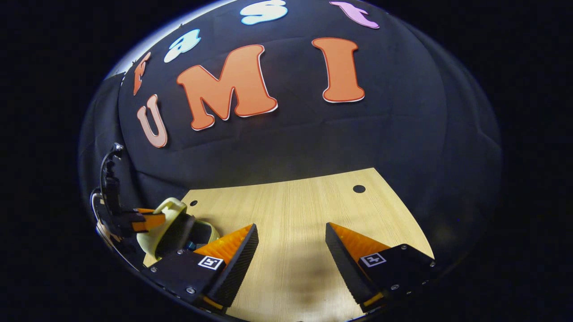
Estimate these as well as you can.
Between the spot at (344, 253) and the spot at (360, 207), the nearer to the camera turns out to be the spot at (344, 253).
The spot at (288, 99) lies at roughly 42.0 cm from the camera.
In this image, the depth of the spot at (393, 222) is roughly 33.8 cm.
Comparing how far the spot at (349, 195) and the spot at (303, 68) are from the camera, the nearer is the spot at (303, 68).
